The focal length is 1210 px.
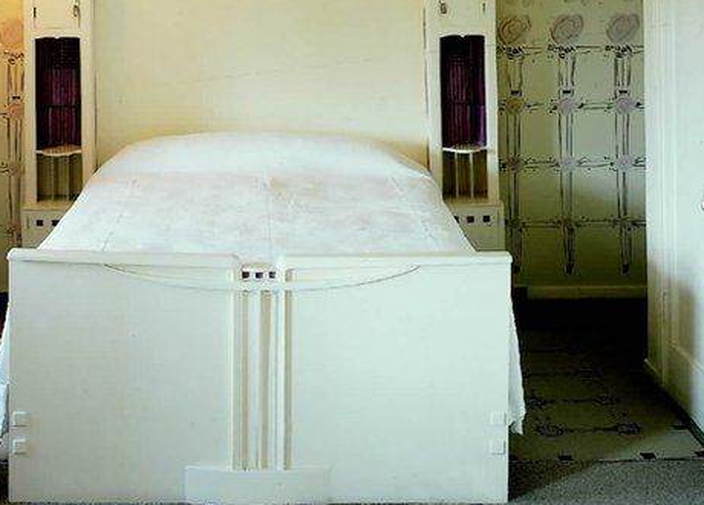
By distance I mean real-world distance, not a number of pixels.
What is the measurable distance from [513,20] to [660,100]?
4.46 feet

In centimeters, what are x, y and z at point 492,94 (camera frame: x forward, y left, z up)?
(517, -59, 68)

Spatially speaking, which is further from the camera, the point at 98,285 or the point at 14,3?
the point at 14,3

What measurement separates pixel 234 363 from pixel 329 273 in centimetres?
36

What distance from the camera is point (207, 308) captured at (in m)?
3.32

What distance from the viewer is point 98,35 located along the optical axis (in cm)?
512

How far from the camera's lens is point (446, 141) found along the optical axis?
534 cm

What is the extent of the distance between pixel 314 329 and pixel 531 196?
8.25ft

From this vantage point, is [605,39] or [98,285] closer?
[98,285]

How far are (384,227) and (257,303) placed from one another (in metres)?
0.72

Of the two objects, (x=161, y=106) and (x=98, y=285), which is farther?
(x=161, y=106)

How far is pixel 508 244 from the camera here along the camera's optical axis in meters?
5.67

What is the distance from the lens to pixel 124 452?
335cm

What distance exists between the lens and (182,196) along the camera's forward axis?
4.24 metres

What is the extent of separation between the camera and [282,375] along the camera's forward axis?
132 inches

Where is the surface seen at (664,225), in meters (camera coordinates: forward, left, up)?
(4.29, -1.09, 0.10)

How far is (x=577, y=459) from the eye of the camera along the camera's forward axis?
3781mm

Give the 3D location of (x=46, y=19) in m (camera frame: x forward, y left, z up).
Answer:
(4.99, 1.29, 0.98)

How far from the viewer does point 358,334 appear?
336 cm

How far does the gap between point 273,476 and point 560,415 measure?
1218 mm

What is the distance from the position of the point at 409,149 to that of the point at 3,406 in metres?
2.39
